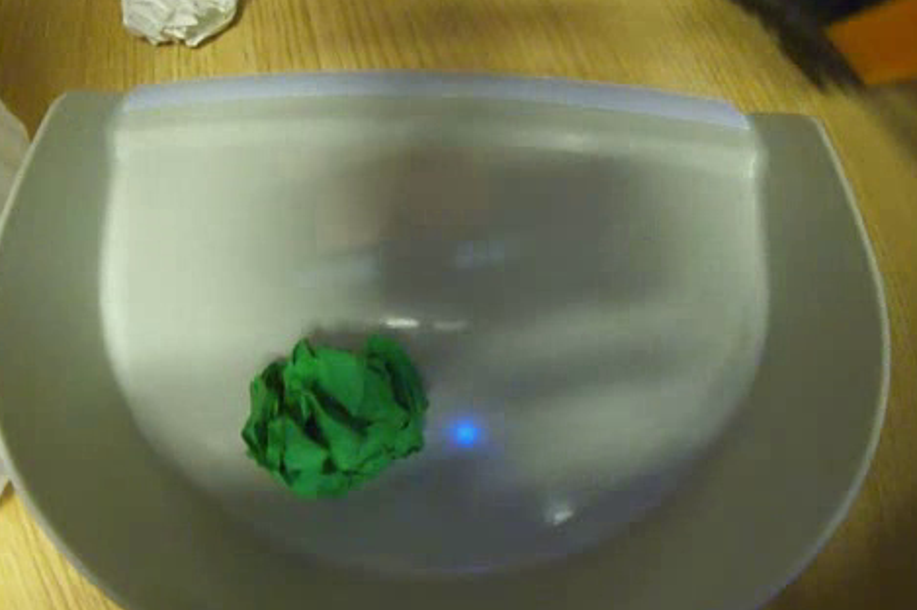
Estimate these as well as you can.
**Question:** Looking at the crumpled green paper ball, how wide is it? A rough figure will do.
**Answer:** 48 millimeters.

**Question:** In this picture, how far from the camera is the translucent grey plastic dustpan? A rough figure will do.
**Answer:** 158 millimeters.

